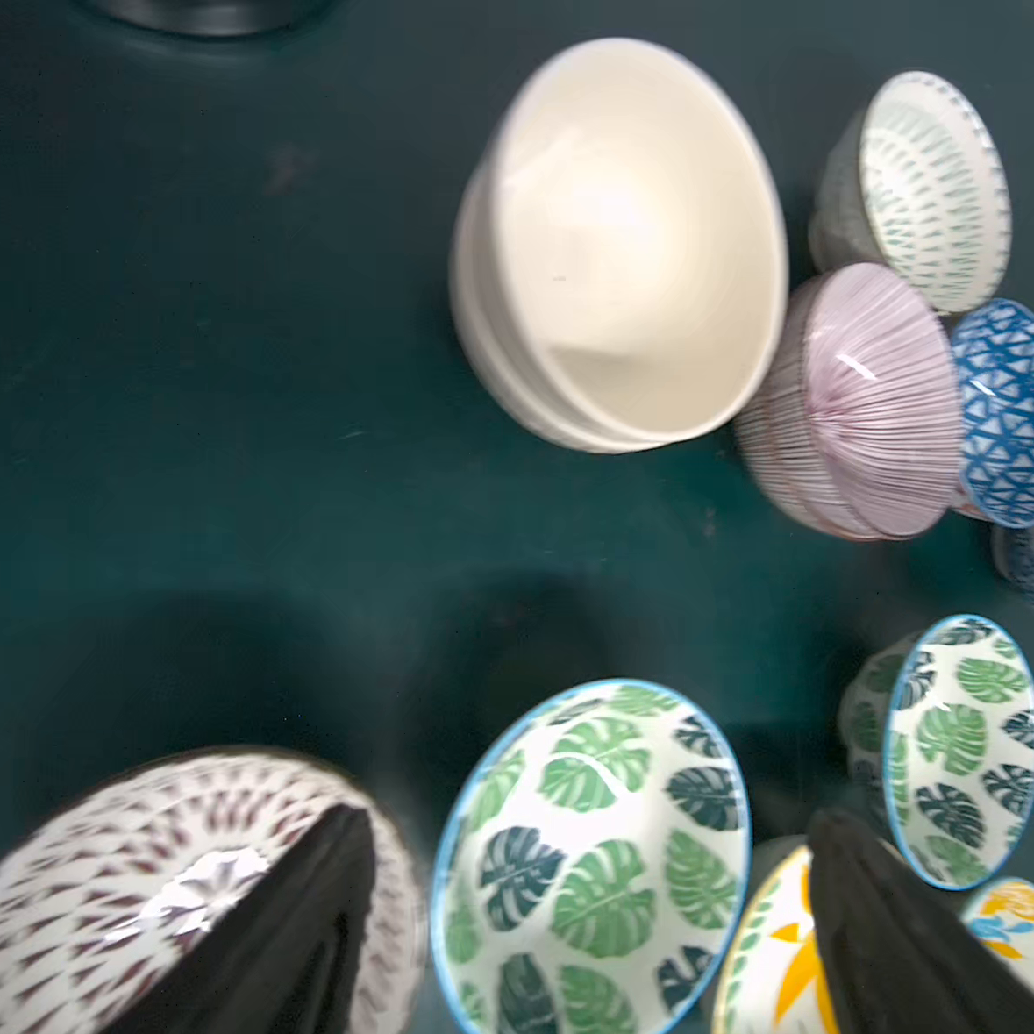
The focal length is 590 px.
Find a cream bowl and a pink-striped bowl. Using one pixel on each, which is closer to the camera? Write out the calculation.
Cream bowl: at (621, 217), depth ≈ 20.2 cm
Pink-striped bowl: at (849, 429), depth ≈ 28.5 cm
Comparison: 20.2 < 28.5
Closer to the camera: cream bowl
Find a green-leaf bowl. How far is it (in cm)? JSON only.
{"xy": [597, 835], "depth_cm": 25.1}
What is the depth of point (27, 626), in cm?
18.0
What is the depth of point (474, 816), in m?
0.21
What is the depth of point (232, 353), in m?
0.21
